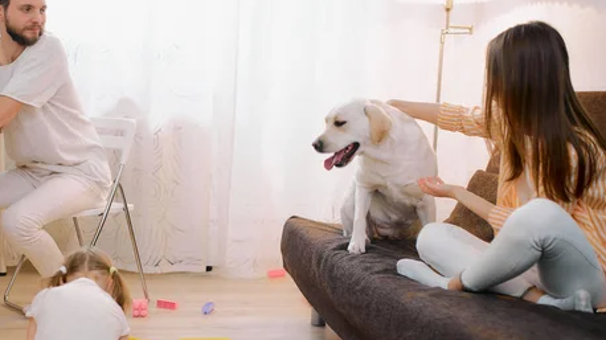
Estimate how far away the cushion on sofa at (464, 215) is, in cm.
272.7
